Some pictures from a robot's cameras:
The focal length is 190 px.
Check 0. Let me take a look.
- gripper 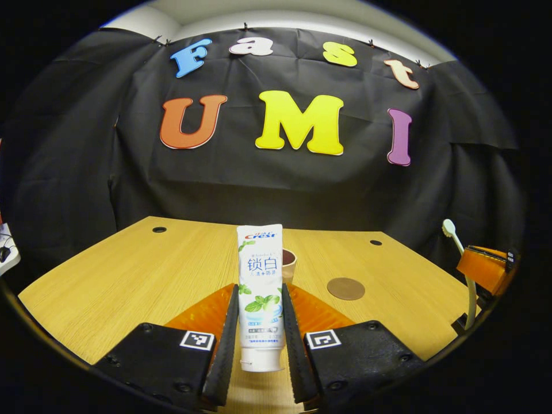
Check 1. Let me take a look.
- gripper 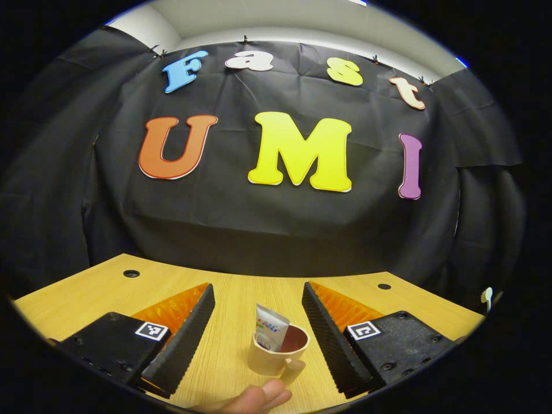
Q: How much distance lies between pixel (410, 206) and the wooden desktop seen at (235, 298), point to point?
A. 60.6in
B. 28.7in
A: B. 28.7in
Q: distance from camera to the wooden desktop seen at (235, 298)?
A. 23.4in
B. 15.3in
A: B. 15.3in
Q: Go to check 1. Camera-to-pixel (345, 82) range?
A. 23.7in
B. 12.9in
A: A. 23.7in
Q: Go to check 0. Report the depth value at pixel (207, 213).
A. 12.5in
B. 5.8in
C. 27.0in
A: C. 27.0in
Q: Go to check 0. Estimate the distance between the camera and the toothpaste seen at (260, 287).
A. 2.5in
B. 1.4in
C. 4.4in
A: C. 4.4in
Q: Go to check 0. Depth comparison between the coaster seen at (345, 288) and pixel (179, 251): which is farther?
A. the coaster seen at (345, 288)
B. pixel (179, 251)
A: B. pixel (179, 251)
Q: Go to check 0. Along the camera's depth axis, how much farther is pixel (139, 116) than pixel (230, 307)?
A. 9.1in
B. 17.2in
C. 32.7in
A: B. 17.2in
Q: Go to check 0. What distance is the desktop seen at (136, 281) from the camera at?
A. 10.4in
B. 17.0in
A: A. 10.4in
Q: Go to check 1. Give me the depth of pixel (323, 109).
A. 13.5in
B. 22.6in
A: B. 22.6in
